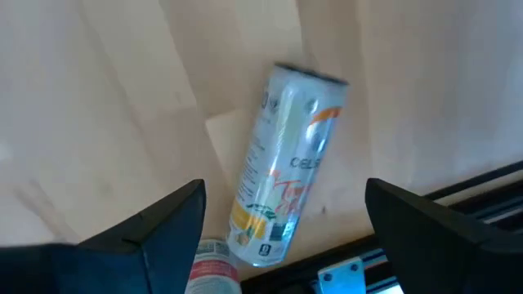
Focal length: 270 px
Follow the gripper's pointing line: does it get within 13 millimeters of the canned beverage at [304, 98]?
no
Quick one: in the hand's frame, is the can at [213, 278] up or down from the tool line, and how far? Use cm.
11.5 centimeters down
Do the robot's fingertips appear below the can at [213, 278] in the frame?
no
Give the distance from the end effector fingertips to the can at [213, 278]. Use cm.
13.9 centimeters
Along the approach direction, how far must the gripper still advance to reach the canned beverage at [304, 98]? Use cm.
7.5 centimeters
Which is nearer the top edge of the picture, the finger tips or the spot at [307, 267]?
the finger tips
